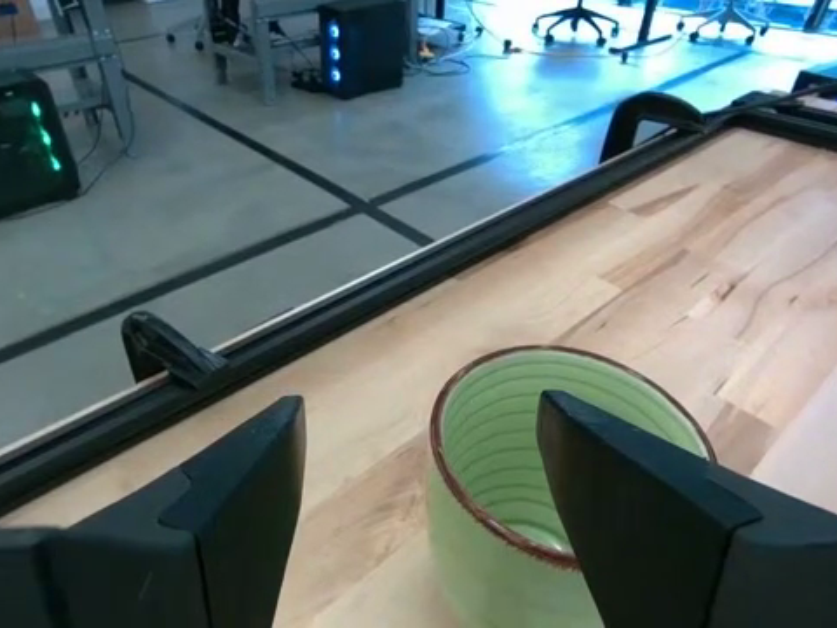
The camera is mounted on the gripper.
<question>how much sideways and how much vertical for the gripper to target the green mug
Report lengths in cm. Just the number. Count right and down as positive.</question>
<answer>[3.0, 6.7]</answer>
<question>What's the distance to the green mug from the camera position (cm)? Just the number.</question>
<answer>16.2</answer>
